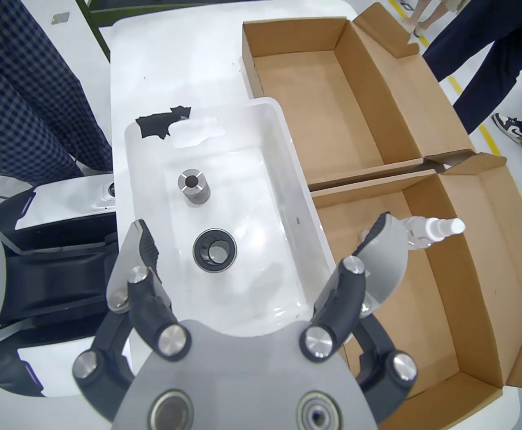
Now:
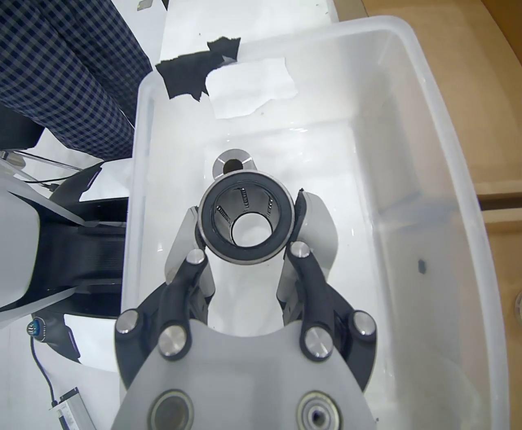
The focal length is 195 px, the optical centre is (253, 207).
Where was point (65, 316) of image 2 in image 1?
[19, 350]
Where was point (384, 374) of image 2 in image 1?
[298, 290]
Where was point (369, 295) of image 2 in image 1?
[282, 246]
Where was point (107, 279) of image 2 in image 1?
[59, 305]
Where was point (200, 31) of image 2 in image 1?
[145, 75]
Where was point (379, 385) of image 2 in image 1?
[296, 297]
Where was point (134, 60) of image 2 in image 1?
[65, 83]
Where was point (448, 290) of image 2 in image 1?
[307, 226]
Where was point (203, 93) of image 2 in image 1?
[166, 135]
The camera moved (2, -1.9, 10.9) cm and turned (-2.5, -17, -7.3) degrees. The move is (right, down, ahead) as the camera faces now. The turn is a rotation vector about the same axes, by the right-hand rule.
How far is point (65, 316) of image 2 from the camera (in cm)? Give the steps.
Same point in image 1: (19, 350)
Lens distortion: too large to triangulate
Depth by eye ~ 48.0 cm
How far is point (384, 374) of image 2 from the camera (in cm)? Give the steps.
Same point in image 1: (298, 290)
Lens distortion: too large to triangulate
Depth by eye ~ 15.2 cm
